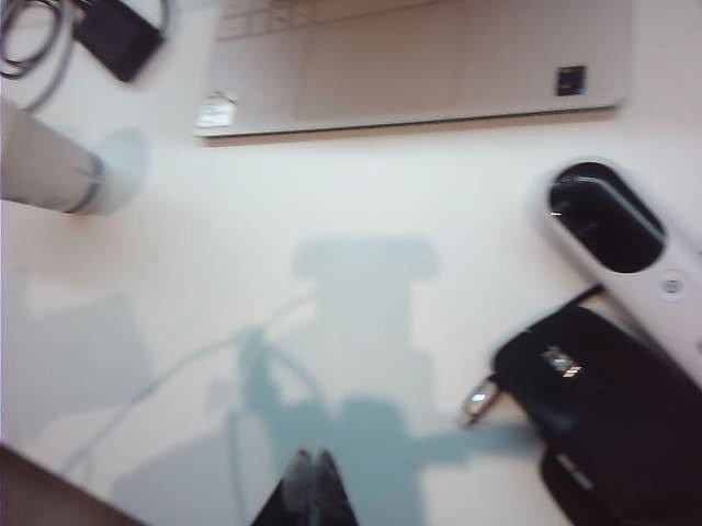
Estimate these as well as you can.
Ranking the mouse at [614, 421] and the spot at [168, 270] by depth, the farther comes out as the spot at [168, 270].
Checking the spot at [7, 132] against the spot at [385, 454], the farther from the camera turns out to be the spot at [7, 132].
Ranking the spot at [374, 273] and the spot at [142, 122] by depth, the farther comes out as the spot at [142, 122].
